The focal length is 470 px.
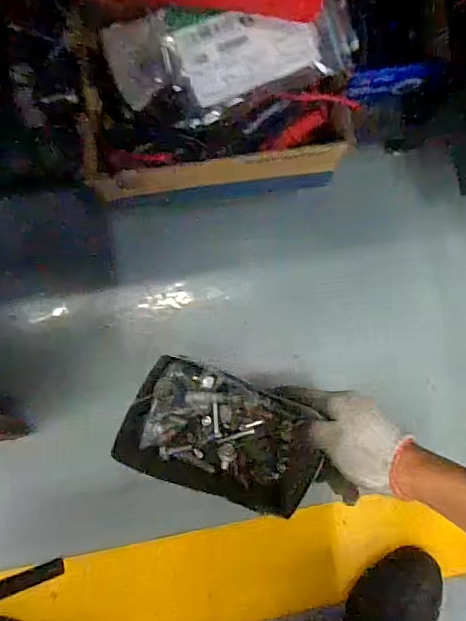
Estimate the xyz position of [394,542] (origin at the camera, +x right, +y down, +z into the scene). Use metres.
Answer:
(0.229, 0.329, 0.640)

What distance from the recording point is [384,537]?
2.110 ft

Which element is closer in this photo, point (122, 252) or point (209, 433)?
point (209, 433)

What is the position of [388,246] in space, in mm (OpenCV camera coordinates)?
(237, -98, 713)

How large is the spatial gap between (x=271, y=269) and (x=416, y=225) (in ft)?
0.731

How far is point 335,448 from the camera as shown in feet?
1.441

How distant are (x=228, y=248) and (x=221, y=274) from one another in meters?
0.041

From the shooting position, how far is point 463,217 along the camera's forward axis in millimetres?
662

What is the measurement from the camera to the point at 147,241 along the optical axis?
63.7 cm

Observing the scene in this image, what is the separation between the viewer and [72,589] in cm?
57.7

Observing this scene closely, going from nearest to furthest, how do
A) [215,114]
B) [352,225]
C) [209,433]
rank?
[215,114]
[209,433]
[352,225]

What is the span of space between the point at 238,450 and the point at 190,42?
0.434 m

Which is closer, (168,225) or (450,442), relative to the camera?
(168,225)

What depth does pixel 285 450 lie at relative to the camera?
0.564m

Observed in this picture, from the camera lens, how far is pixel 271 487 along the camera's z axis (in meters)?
0.555

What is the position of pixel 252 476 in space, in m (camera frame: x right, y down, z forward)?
(0.024, 0.200, 0.551)

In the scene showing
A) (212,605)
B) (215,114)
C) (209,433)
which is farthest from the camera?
(212,605)

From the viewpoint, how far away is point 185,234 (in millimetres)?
655

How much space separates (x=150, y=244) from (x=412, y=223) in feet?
1.256

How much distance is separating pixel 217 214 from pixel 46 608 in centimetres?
55.4

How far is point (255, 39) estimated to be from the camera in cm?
45.9

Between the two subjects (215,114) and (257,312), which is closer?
(215,114)

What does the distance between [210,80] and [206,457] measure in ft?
1.306
